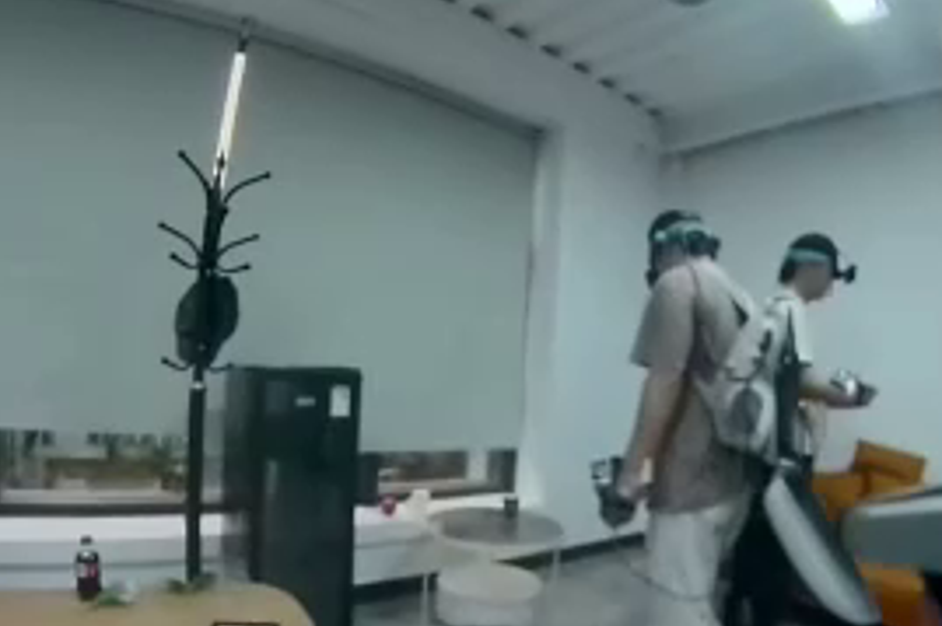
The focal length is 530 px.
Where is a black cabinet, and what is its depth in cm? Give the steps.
Position in the image: (295, 505)
Edge pixels: (239, 510), (355, 510)
Span in the image = 355 - 239 = 116 px
Physical span ≈ 37.7 cm
Depth = focal length * physical span / span in the image = 530 * 37.7 / 116 = 172.2 cm
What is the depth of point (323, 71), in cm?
215.9
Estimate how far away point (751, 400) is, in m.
1.230
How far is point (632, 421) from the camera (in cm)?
308.1
